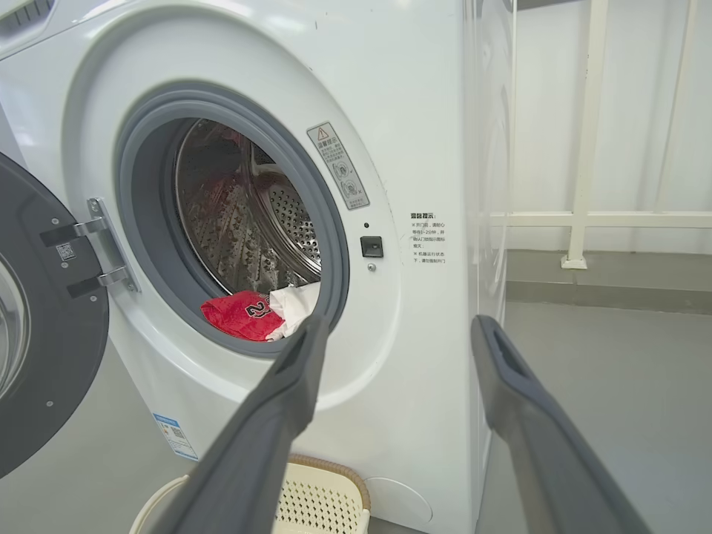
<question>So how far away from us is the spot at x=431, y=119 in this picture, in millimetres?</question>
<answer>approx. 260 mm</answer>
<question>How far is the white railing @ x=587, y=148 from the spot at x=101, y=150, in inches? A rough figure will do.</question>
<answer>approx. 40 in</answer>
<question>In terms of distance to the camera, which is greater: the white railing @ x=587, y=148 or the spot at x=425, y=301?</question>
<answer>the white railing @ x=587, y=148</answer>
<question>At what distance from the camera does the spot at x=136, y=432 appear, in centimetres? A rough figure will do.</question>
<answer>approx. 81 cm</answer>
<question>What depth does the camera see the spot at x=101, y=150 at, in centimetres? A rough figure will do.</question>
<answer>approx. 44 cm</answer>
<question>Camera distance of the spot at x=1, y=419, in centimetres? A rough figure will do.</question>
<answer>approx. 43 cm</answer>
